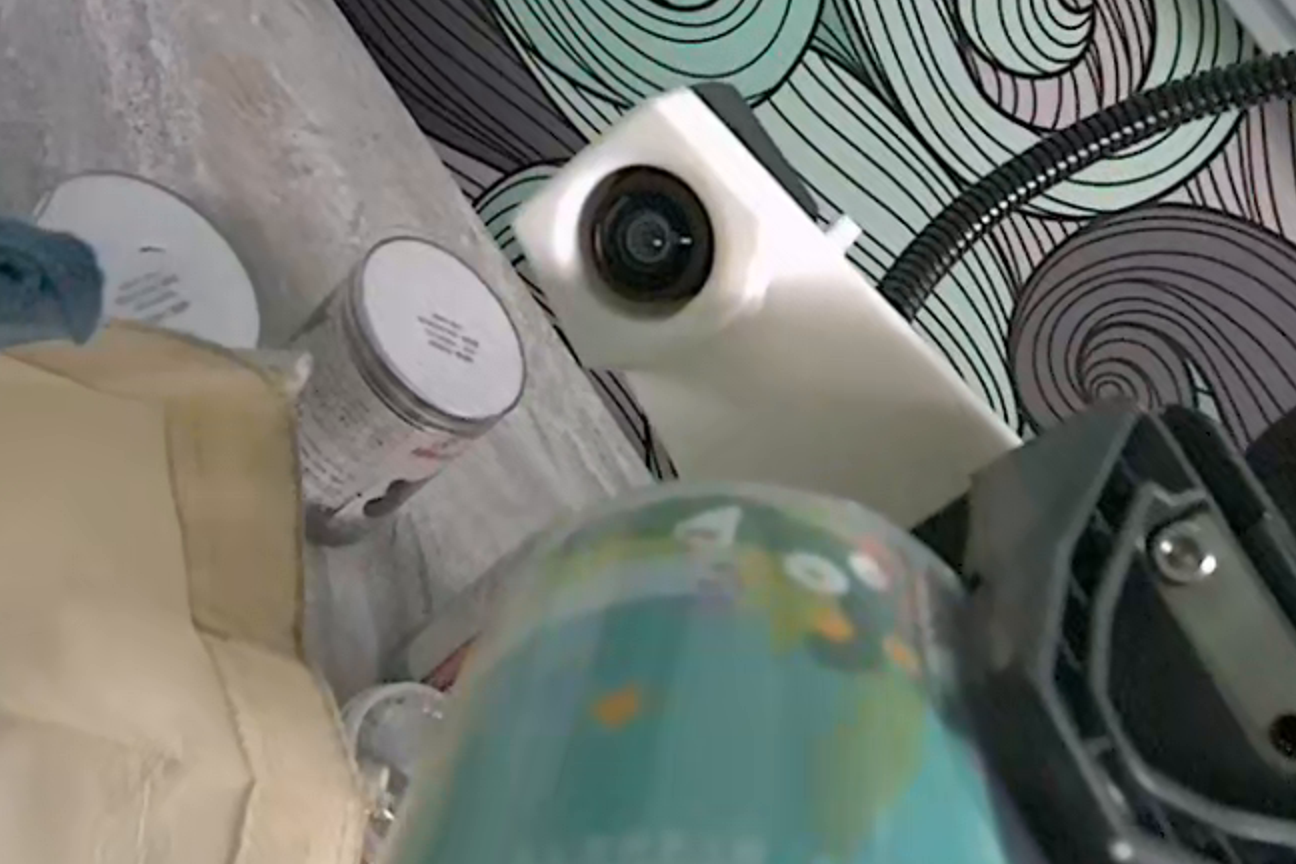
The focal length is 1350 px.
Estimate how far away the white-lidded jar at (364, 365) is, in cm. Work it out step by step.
Real size ≈ 7.9 cm
Endpoints: (316, 309), (447, 463)
Size in the image = √((447 - 316)² + (463 - 309)²) = 202 px
Depth = focal length · real size / size in the image = 1350 · 7.9 / 202 = 52.8 cm
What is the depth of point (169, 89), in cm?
67.9
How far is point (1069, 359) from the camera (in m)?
0.75
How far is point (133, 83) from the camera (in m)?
0.66
